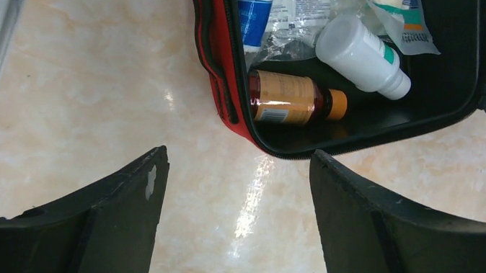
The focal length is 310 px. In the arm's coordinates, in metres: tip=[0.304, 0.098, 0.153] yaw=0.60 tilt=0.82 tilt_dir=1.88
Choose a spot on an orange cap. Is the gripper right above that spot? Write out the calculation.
Orange cap: at (339, 99)
Where the gripper would land: (190, 124)
Error right in the picture ≈ 0.126 m
Error up in the picture ≈ 0.024 m
Picture right, in the arm's axes = (cos(yaw), sin(yaw)) = (cos(0.60), sin(0.60)) = (0.825, 0.565)
Picture up, in the arm's axes = (-sin(yaw), cos(yaw)) = (-0.565, 0.825)
Move = error right · picture right + error up · picture up = 0.126 · (0.825, 0.565) + 0.024 · (-0.565, 0.825) = (0.090, 0.091) m
Goal = tip + move = (0.304, 0.098) + (0.090, 0.091) = (0.394, 0.189) m
Length of the move = √(0.090² + 0.091²) = 0.128 m
Lined up (within 0.02 m)? 0.128 ≥ 0.02, so no
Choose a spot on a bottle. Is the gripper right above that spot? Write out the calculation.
Bottle: at (288, 101)
Where the gripper would land: (190, 124)
Error right in the picture ≈ 0.071 m
Error up in the picture ≈ 0.023 m
Picture right, in the arm's axes = (cos(yaw), sin(yaw)) = (cos(0.60), sin(0.60)) = (0.825, 0.565)
Picture up, in the arm's axes = (-sin(yaw), cos(yaw)) = (-0.565, 0.825)
Move = error right · picture right + error up · picture up = 0.071 · (0.825, 0.565) + 0.023 · (-0.565, 0.825) = (0.046, 0.059) m
Goal = tip + move = (0.304, 0.098) + (0.046, 0.059) = (0.350, 0.157) m
Length of the move = √(0.046² + 0.059²) = 0.075 m
Lined up (within 0.02 m)? 0.075 ≥ 0.02, so no
